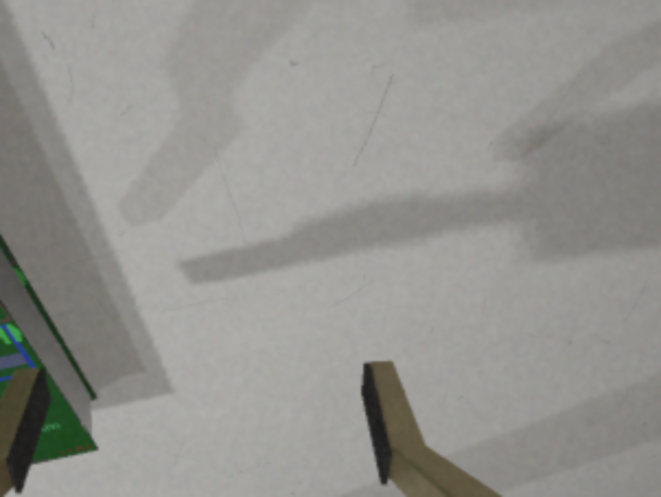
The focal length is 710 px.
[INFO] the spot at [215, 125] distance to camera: 16.3 cm.
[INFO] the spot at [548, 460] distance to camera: 34.5 cm.
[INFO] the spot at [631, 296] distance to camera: 25.6 cm.
